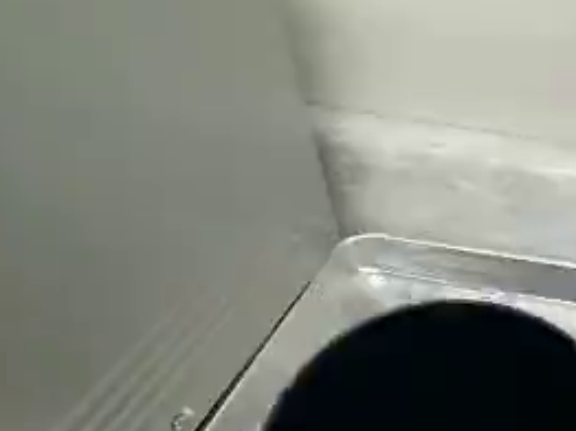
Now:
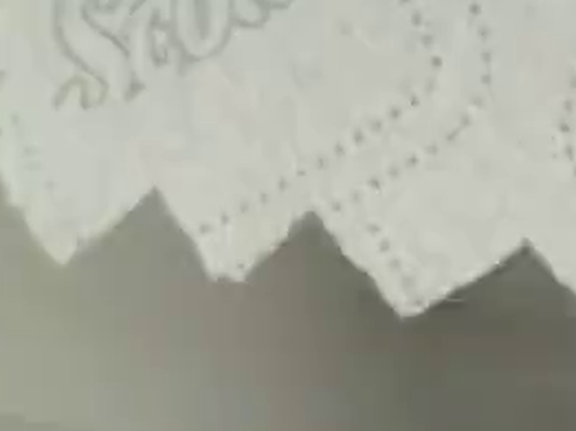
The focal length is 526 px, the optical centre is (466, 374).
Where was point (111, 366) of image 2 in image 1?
out of view
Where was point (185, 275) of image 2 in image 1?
out of view
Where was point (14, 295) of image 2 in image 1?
out of view
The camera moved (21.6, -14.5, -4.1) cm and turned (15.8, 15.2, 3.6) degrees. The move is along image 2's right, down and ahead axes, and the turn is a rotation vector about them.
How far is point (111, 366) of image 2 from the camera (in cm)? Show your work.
In image 1: out of view, so can't triangulate
Estimated depth ≈ 34.6 cm
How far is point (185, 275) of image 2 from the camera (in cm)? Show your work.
In image 1: out of view, so can't triangulate
Estimated depth ≈ 30.0 cm
